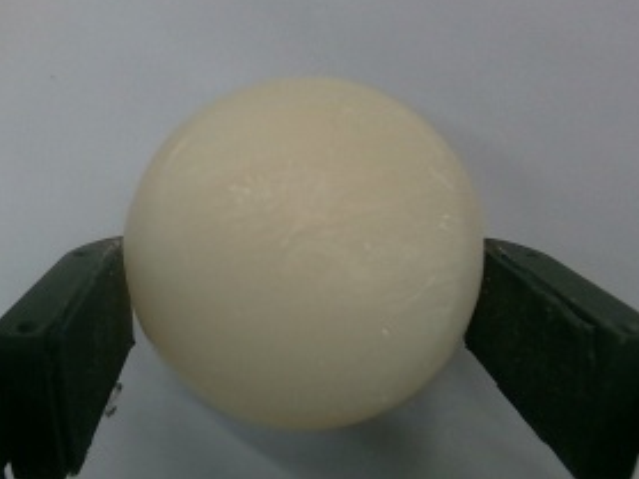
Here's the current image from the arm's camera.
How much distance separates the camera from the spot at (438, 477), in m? Looks like 0.108 m.
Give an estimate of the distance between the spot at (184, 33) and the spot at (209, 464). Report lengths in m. That's roughly 0.107 m.
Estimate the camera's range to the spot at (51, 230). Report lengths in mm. Close to 117 mm.
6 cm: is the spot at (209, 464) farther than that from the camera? Yes.
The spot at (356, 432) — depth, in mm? It's about 110 mm away.
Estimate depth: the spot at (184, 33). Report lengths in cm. I'd say 12.9 cm.
